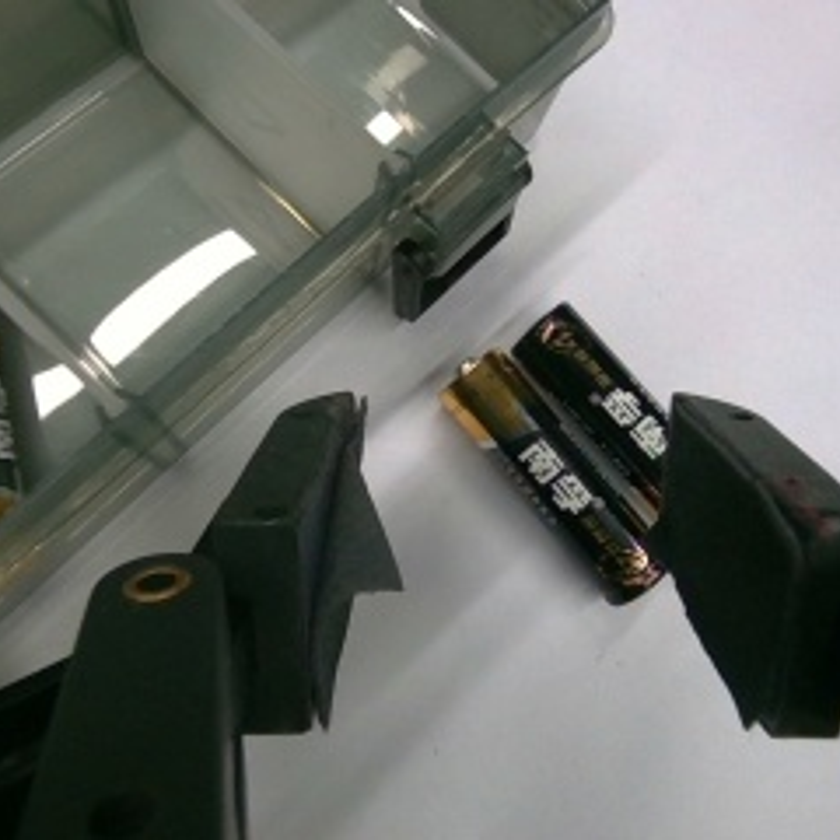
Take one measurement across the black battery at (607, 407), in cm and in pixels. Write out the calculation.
Real size ≈ 1.2 cm
Opposite edges: (584, 429), (635, 382)
Size in the image = √((635 - 584)² + (429 - 382)²) = 69 px
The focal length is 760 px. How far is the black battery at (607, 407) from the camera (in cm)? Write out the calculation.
Depth = focal length × real size / size in the image = 760 × 1.2 / 69 = 13.2 cm
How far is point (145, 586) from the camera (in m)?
0.066
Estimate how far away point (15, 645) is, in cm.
12.1
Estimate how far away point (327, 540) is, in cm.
8.5
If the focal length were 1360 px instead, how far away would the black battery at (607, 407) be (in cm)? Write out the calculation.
Depth = focal length × real size / size in the image = 1360 × 1.2 / 69 = 23.7 cm
